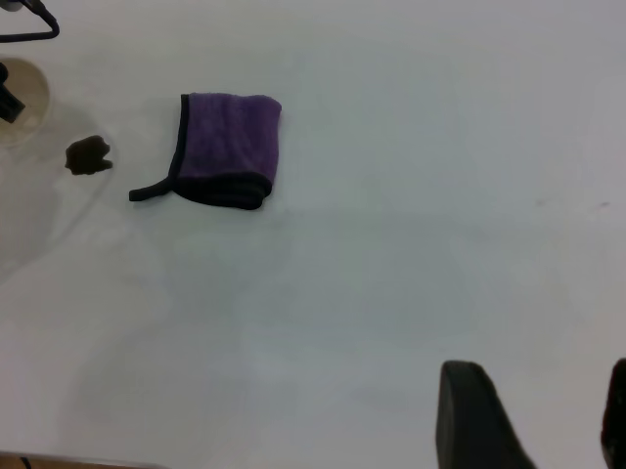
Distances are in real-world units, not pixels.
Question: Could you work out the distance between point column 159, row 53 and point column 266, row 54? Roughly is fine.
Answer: 12 centimeters

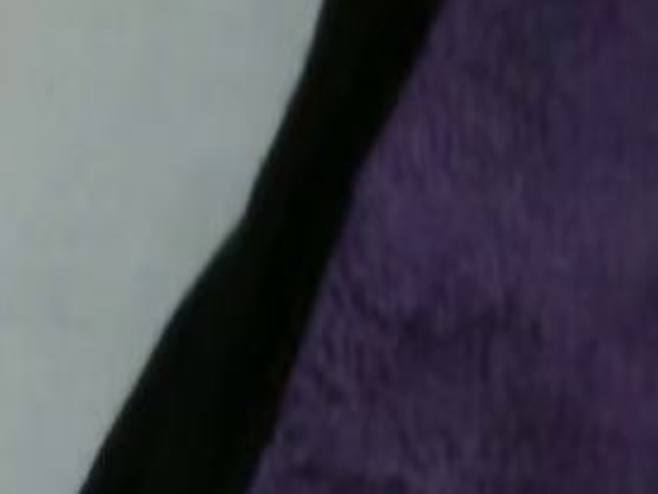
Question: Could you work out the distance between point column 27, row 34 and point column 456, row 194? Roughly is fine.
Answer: 4 centimeters

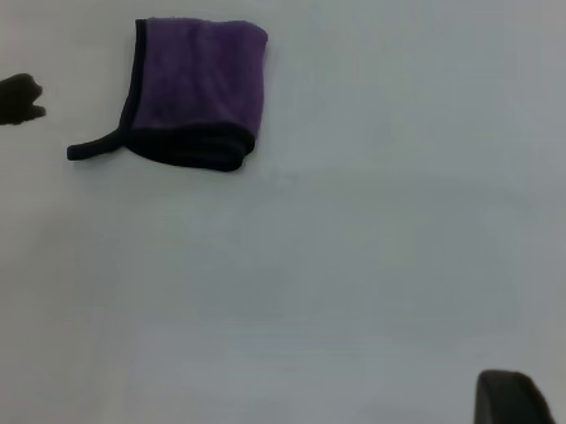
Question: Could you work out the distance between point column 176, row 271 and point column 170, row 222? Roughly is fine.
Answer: 4 centimeters

